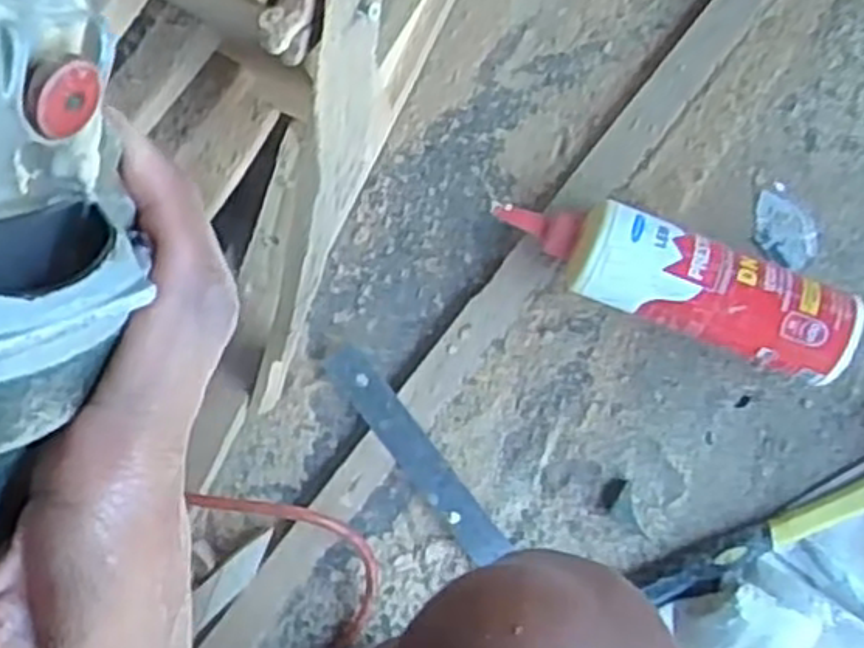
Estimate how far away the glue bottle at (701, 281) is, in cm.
68.8
